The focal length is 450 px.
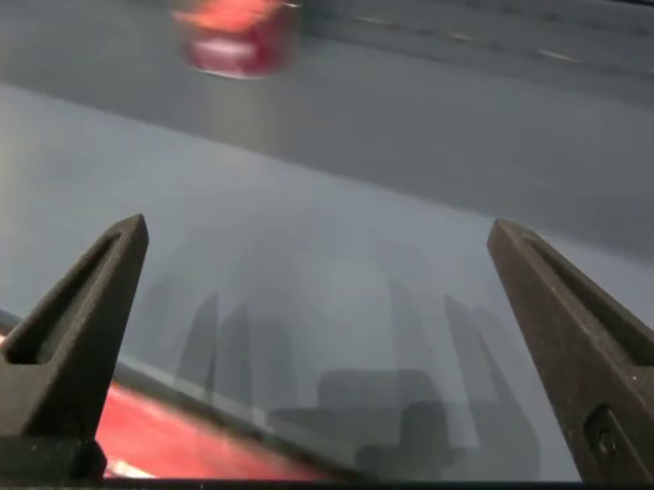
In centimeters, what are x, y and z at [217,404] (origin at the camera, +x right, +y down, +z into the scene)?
(-4.3, 6.2, 17.0)

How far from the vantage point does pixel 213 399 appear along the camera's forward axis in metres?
0.171

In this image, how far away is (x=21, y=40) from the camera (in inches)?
12.73

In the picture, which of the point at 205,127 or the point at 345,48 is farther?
the point at 345,48

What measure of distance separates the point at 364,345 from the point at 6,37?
0.358 m

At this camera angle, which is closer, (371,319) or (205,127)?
(371,319)

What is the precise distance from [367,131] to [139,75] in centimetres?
16.7

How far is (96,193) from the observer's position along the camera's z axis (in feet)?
0.759

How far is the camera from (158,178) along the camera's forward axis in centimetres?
24.5

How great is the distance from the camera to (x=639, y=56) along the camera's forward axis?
325 millimetres

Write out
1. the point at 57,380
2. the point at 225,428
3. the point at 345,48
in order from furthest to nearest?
1. the point at 345,48
2. the point at 225,428
3. the point at 57,380

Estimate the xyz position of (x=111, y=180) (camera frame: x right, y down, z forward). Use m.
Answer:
(-0.121, -0.036, 0.239)

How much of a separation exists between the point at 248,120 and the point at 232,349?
16.2 centimetres

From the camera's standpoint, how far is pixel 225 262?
21.4cm

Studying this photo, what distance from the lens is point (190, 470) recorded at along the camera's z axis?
6.07 inches

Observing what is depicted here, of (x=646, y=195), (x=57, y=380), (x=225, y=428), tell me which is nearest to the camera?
(x=57, y=380)

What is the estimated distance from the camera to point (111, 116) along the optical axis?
10.79 inches

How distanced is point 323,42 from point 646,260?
0.263 metres

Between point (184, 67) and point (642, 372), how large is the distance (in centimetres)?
32.6

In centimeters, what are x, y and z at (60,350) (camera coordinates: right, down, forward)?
(-4.7, 1.9, 7.4)

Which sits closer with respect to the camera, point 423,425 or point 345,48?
point 423,425

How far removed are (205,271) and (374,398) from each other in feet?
0.313

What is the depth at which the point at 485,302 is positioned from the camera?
0.211 metres
